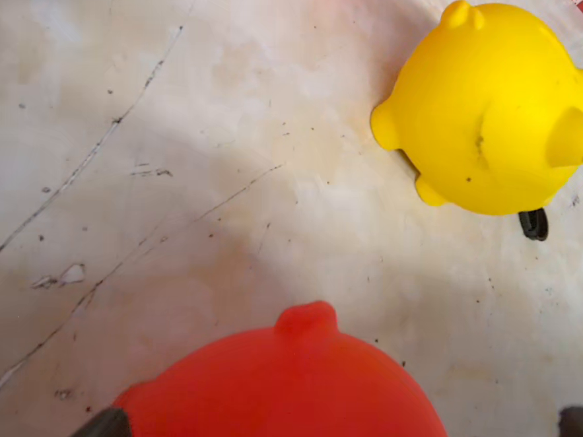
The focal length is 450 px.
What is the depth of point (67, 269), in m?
0.152
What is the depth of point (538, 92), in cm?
22.3
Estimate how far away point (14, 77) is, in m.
0.156
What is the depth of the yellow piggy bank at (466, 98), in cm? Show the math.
Physical span ≈ 10.4 cm
Edges: (410, 56), (569, 176)
Span in pixels = √((569 − 410)² + (176 − 56)²) = 199 px
Distance from the camera = focal length × physical span / span in pixels = 450 × 10.4 / 199 = 23.5 cm
